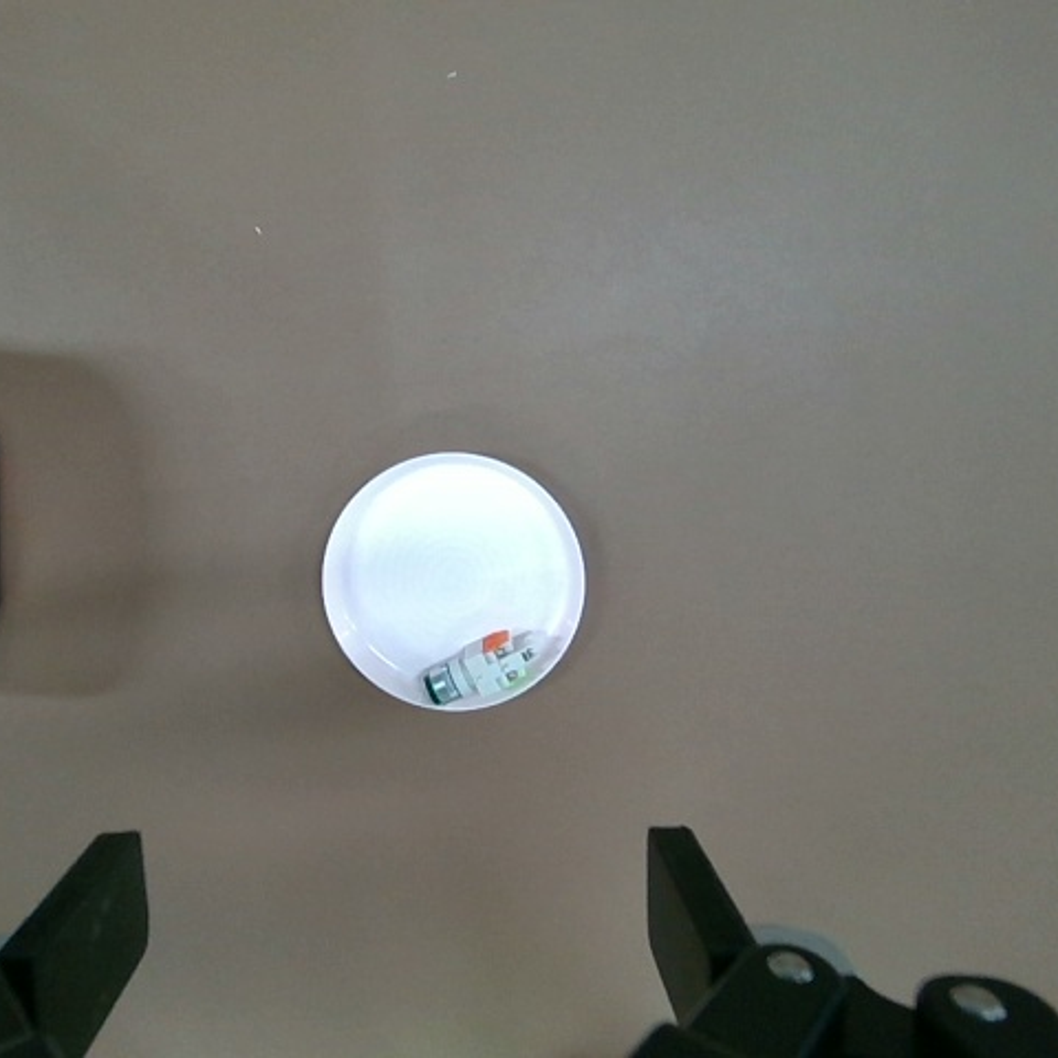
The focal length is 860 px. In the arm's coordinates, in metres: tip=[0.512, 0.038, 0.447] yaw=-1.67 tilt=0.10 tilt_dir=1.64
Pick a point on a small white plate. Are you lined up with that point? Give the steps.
Small white plate: pixel (450, 549)
Spot straight below the gripper: (491, 534)
Offset right in the image ≈ -0.029 m
Offset up in the image ≈ -0.011 m
Image right, in the arm's axes = (cos(yaw), sin(yaw)) = (cos(-1.67), sin(-1.67)) = (-0.099, -0.995)
Image up, in the arm's axes = (-sin(yaw), cos(yaw)) = (0.995, -0.099)
Move = offset right × image right + offset up × image up = -0.029 × (-0.099, -0.995) + (-0.011) × (0.995, -0.099) = (-0.008, 0.030) m
Target = tip + move = (0.512, 0.038) + (-0.008, 0.030) = (0.504, 0.068) m
Distance to move = √((-0.008)² + 0.030²) = 0.031 m
Lined up (within 0.02 m)? 0.031 ≥ 0.02, so no
